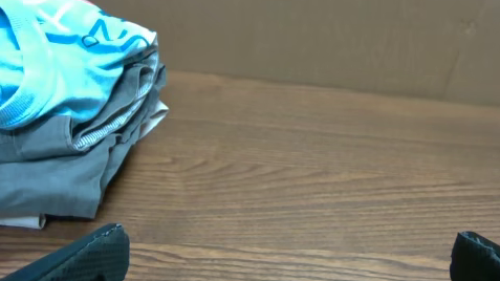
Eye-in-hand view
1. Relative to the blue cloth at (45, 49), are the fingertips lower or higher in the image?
lower
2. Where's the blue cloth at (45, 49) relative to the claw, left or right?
left
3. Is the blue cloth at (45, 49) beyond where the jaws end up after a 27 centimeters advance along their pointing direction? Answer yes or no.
no
